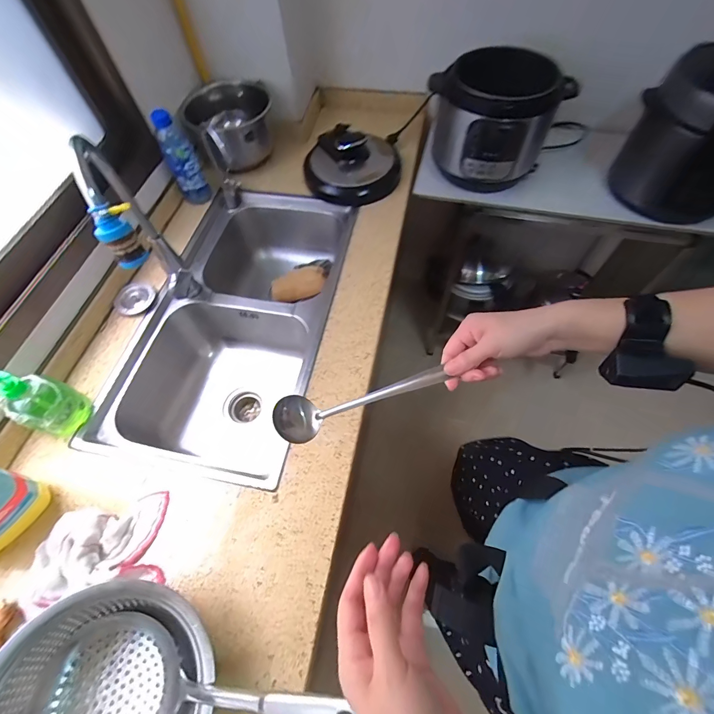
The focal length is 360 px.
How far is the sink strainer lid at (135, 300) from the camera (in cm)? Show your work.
Edges: (115, 300), (154, 300)
Physical size ≈ 8.9 cm
Size in the image = 154 − 115 = 39 px
Distance = focal length × physical size ÷ size in the image = 360 × 8.9 ÷ 39 = 82.2 cm
